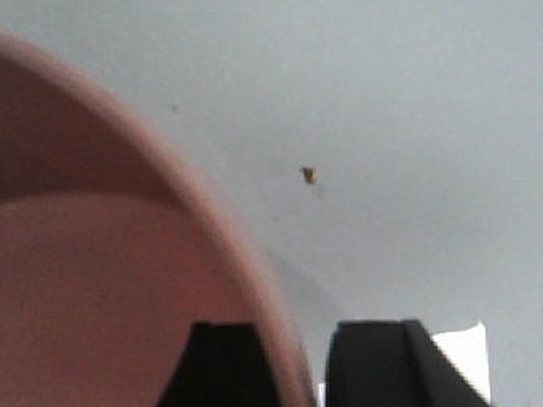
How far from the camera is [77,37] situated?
18.1 centimetres

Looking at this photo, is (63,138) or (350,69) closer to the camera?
(63,138)

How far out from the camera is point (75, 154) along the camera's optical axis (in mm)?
162

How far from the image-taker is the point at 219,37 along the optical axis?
182mm

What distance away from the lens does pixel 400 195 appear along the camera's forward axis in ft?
0.612

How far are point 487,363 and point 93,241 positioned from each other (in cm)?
9.7

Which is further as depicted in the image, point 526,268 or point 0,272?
point 526,268

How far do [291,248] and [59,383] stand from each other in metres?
0.059

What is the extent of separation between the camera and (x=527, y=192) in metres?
0.188

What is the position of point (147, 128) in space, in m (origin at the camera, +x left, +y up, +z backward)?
(0.029, 0.017, -0.182)

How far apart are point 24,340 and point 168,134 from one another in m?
0.054

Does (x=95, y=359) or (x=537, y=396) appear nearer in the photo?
(x=95, y=359)

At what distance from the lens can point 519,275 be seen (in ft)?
0.619

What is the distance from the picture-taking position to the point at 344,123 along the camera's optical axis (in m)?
0.185

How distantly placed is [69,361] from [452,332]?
8.8 cm

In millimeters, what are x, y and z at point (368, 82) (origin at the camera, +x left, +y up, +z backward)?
(-23, 29, -185)

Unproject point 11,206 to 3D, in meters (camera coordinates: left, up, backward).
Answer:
(0.054, -0.001, -0.166)

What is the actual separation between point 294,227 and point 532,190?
0.190 feet

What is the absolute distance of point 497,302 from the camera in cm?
18.9

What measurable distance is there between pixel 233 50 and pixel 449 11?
2.05 inches

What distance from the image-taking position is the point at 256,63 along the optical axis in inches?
7.21
